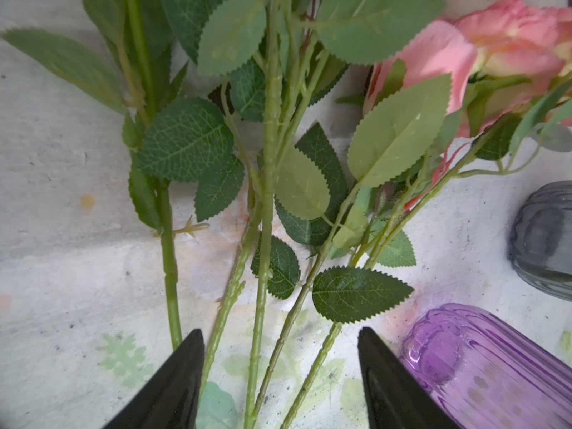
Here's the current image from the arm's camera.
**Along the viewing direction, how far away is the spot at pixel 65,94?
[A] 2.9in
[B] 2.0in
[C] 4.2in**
[C]

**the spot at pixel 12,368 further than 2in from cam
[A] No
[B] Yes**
[B]

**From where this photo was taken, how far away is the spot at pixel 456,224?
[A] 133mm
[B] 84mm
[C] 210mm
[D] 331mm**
[C]

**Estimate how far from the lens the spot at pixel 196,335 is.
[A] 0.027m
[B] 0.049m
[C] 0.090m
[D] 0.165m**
[C]

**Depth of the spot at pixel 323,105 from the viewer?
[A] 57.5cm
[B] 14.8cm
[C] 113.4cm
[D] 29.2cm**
[B]

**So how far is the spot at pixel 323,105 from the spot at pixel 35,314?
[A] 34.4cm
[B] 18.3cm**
[B]

